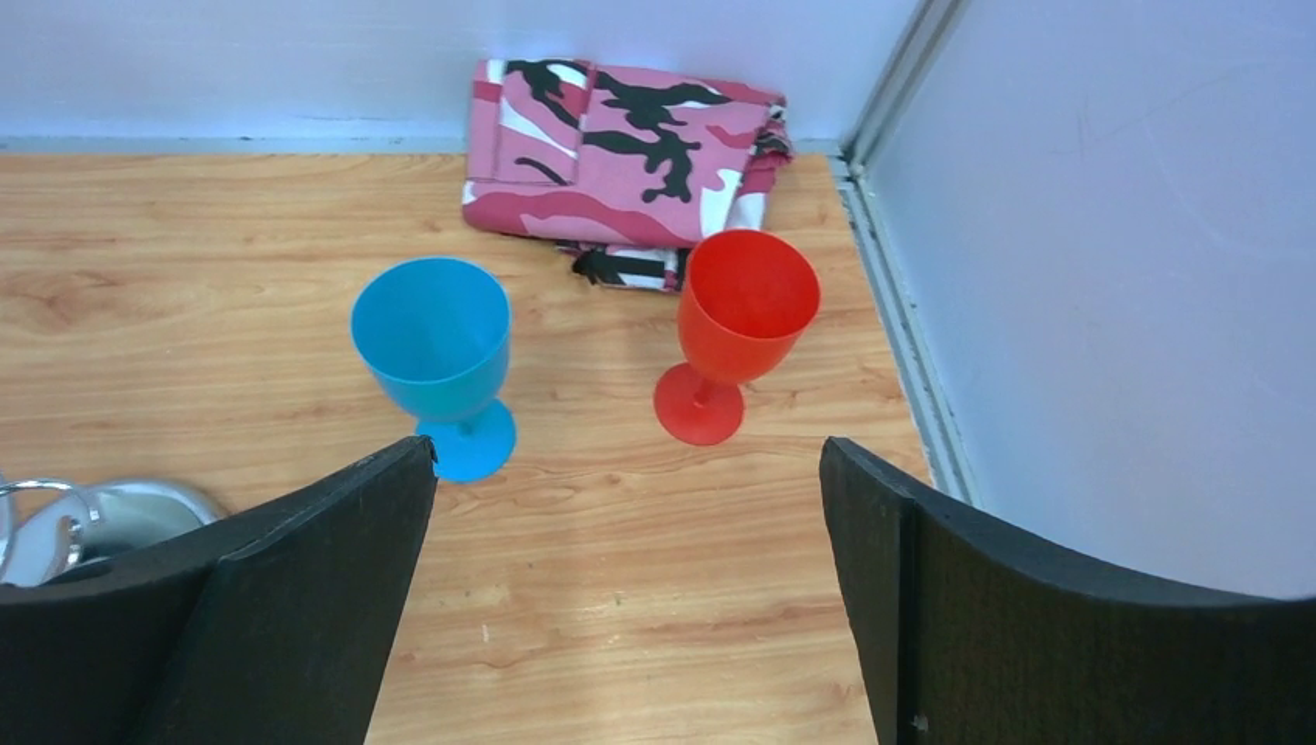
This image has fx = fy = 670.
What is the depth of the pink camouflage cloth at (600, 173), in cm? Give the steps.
Real size ≈ 25.9 cm
Endpoints: (468, 156), (765, 195)
Size in the image = √((765 − 468)² + (195 − 156)²) = 300 px
Distance = focal length × real size / size in the image = 670 × 25.9 / 300 = 57.8 cm
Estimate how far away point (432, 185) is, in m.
0.610
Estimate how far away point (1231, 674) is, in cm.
4.8
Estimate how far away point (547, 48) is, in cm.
58.9
